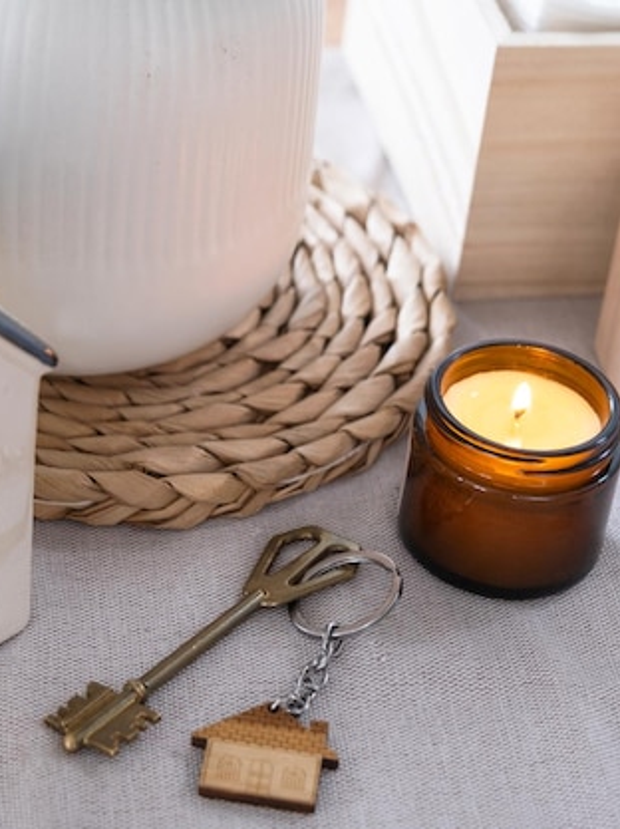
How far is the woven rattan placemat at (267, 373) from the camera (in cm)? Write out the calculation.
Edges: (38, 518), (409, 220)
Real span ≈ 13.8 cm
Apparent span = √((409 - 38)² + (518 - 220)²) = 476 px
Focal length ≈ 2650 px
Depth = focal length · real span / apparent span = 2650 · 13.8 / 476 = 76.8 cm
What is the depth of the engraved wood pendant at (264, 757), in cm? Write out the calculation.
Edges: (200, 759), (338, 759)
Real span ≈ 3.4 cm
Apparent span = 338 - 200 = 138 px
Depth = focal length · real span / apparent span = 2650 · 3.4 / 138 = 65.3 cm
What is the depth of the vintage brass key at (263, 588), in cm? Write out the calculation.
Edges: (61, 745), (341, 536)
Real span ≈ 9.1 cm
Apparent span = √((341 - 61)² + (745 - 536)²) = 349 px
Depth = focal length · real span / apparent span = 2650 · 9.1 / 349 = 69.1 cm
